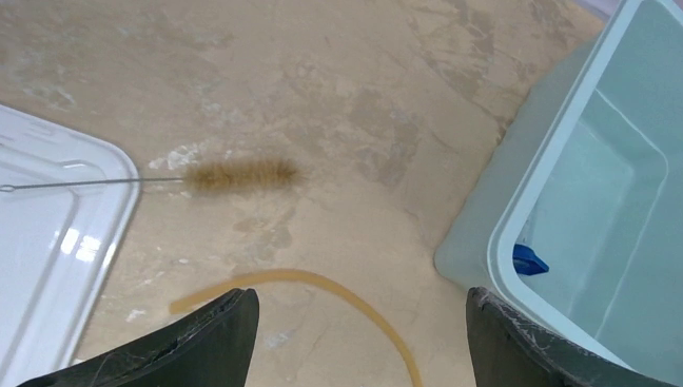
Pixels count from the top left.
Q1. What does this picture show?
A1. Two dark gripper fingers are above a mottled tan surface with a bristle brush, a curved tan strip or tube, a white tray-like item and a pale blue-green bin.

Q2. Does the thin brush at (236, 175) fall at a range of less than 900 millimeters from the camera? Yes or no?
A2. yes

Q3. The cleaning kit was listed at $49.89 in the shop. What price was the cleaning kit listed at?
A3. $49.89

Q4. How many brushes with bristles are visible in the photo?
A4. One brush

